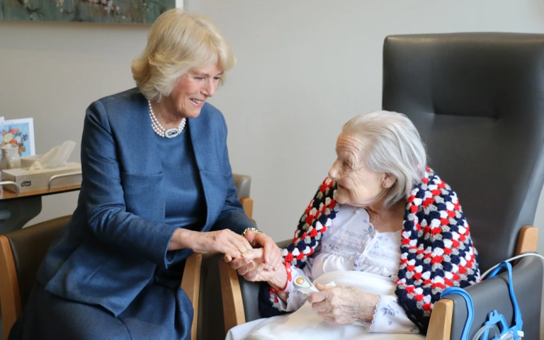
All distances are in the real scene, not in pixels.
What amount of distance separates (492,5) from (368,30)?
54 cm

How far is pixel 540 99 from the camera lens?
1666 millimetres

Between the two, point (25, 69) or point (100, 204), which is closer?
point (100, 204)

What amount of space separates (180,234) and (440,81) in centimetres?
97

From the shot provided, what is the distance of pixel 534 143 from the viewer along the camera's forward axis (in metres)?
1.68

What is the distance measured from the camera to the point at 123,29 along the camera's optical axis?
326 centimetres

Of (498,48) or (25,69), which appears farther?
(25,69)

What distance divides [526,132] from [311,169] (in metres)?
1.26

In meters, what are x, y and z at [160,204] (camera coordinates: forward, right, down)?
(1.69, -0.33, 0.10)

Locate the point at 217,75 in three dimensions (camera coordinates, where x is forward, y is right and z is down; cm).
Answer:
(171, -16, -28)

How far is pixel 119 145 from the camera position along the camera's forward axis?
164cm

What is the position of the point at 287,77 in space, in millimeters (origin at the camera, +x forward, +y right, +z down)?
(2816, 80, -463)

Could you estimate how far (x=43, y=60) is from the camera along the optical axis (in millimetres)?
3320

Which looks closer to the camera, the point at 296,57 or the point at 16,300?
the point at 16,300

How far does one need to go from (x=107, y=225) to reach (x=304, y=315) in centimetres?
61

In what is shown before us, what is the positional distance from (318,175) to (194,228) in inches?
43.1

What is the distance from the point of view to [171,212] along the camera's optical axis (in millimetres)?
1764

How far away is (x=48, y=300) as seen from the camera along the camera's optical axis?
164cm

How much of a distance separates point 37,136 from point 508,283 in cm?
287

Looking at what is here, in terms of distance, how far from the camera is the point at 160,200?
5.54 feet

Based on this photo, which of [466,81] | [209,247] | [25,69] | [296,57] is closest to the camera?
[209,247]

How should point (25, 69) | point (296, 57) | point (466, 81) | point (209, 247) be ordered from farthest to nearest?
1. point (25, 69)
2. point (296, 57)
3. point (466, 81)
4. point (209, 247)

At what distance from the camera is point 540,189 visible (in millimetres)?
1726
